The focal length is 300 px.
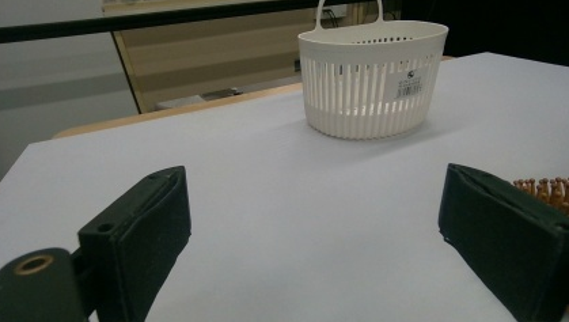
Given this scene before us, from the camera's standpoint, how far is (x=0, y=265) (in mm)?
203

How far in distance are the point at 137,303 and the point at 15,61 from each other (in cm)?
147.3

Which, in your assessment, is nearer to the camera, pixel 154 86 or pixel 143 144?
pixel 143 144

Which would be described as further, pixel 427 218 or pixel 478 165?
pixel 478 165

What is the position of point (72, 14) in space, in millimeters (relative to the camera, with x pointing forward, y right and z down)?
(1093, -791, -548)

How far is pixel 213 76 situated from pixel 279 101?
1098mm

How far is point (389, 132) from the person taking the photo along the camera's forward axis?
0.316 m

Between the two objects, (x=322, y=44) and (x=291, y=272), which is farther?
(x=322, y=44)

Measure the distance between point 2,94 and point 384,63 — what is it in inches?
57.72

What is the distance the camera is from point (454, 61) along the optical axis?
0.566 meters

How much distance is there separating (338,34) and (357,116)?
11.8cm

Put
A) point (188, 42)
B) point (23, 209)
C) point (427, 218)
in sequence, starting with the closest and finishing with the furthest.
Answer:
point (427, 218), point (23, 209), point (188, 42)

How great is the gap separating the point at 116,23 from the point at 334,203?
1.037 meters

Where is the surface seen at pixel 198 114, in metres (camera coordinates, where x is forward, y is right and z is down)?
(0.420, -0.122, -0.066)

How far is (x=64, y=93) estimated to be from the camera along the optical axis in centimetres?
120.5

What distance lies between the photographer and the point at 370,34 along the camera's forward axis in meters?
0.370

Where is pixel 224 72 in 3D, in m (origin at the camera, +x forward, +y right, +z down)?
(1.450, -0.294, -0.435)

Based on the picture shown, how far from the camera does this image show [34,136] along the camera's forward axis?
1240 mm

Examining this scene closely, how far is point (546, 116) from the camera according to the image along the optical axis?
34.1 centimetres

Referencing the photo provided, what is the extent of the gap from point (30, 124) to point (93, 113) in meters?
0.233

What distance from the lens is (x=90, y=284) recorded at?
60 millimetres

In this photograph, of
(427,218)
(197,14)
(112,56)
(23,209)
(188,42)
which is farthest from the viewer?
(188,42)

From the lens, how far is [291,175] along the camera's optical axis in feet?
0.898
